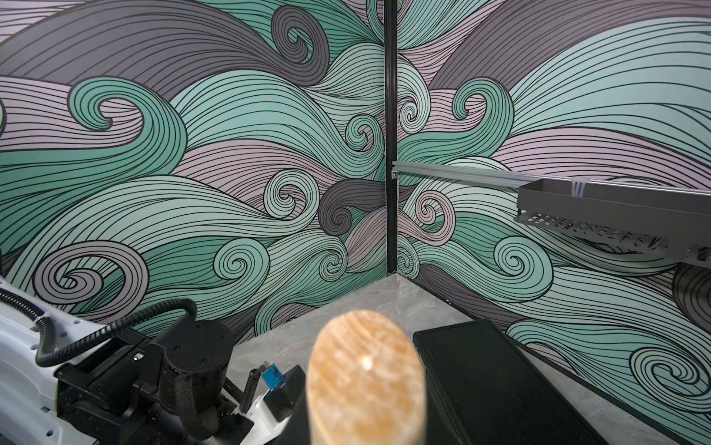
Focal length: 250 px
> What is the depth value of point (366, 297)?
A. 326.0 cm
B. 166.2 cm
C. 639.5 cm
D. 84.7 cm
D
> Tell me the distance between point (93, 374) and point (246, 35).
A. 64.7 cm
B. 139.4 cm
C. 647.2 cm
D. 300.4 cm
A
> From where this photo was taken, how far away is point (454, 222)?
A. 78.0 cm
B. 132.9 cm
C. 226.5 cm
A
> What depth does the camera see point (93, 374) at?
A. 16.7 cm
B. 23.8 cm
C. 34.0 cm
B
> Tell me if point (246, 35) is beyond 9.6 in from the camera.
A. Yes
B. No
A
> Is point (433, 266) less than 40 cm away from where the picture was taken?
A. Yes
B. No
B
